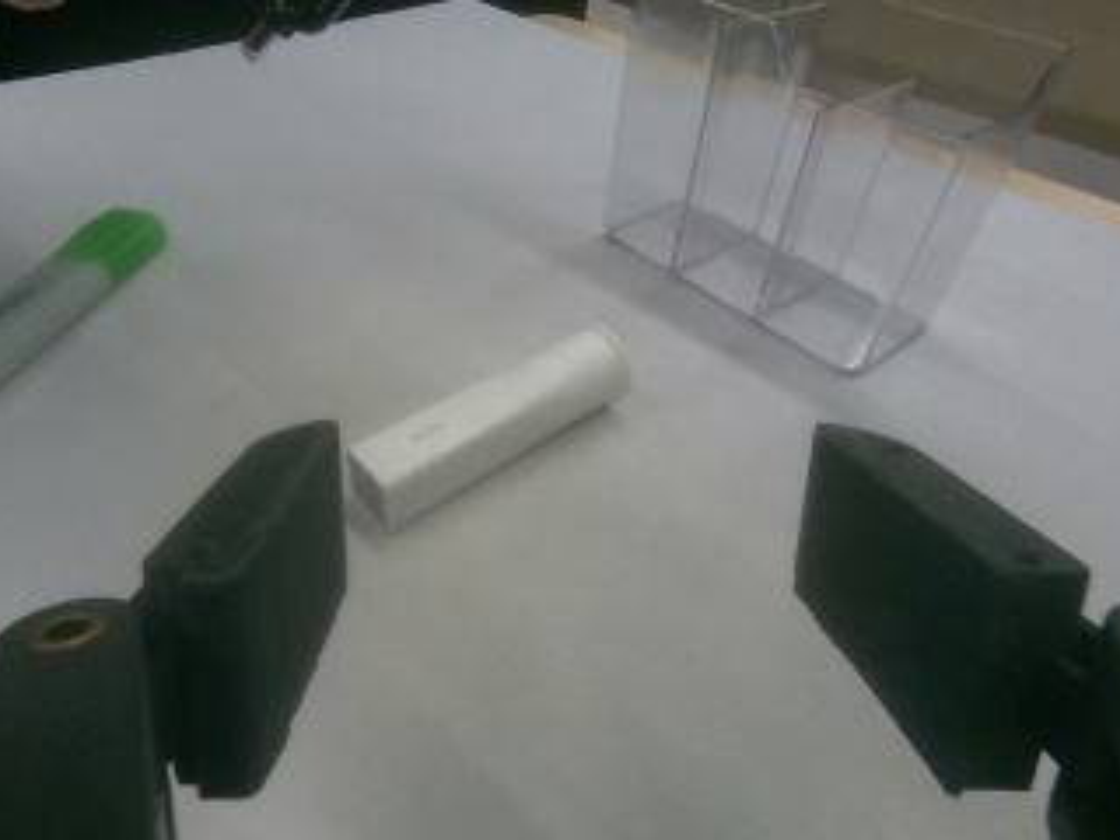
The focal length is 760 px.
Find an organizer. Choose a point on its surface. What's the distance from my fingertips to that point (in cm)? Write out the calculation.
Where the fingertips would meet: pixel (562, 464), depth: about 11.2 cm
Organizer: pixel (827, 120), depth: about 23.2 cm
Ahead = object depth - fingertip depth = 23.2 - 11.2 = 12.0 cm
Right of the fingertips: about 9.1 cm
Down from the fingertips: about -9.8 cm
Distance = sqrt(ahead^2 + right^2 + down^2) = sqrt(12.0^2 + 9.1^2 + (-9.8)^2) = 18.0 cm
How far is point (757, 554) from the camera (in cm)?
20.8
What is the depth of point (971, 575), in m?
0.069
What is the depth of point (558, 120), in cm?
42.9
